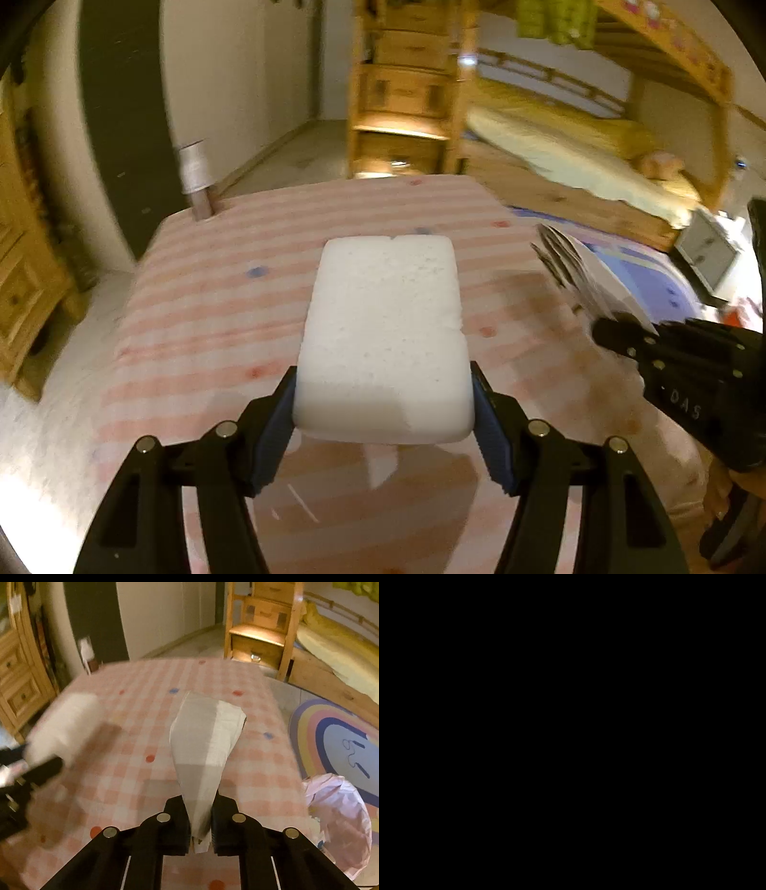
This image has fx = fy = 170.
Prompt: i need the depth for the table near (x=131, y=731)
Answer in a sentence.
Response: Judging by eye, the table near (x=131, y=731) is 21.1 cm from the camera.

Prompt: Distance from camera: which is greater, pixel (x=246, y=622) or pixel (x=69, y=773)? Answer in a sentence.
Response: Comparing how far pixel (x=246, y=622) and pixel (x=69, y=773) are from the camera, the farther is pixel (x=246, y=622).

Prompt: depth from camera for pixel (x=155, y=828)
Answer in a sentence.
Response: In camera coordinates, pixel (x=155, y=828) has a depth of 6.6 cm.

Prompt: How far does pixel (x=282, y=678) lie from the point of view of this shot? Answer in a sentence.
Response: The distance between the lens and pixel (x=282, y=678) is 105.0 cm.

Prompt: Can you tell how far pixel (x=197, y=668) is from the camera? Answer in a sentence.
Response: The camera depth at pixel (x=197, y=668) is 31.9 cm.

